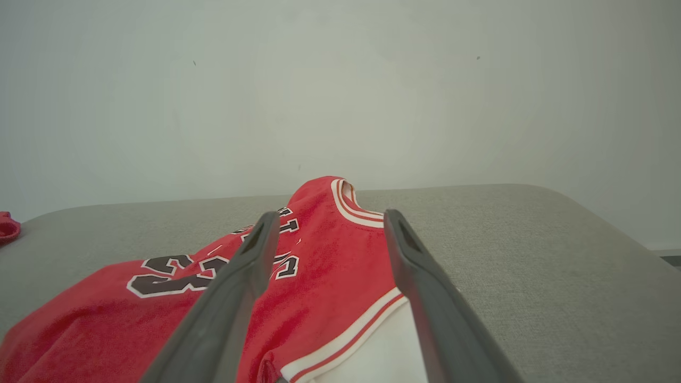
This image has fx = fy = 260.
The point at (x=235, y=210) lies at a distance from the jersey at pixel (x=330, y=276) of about 25cm.
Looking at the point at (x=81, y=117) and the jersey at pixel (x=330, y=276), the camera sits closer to the jersey at pixel (x=330, y=276).
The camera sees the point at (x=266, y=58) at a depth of 54cm.
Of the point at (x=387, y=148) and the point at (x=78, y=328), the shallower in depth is the point at (x=78, y=328).
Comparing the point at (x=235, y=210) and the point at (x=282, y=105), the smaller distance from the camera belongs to the point at (x=235, y=210).
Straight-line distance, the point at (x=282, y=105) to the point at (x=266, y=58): 9cm.
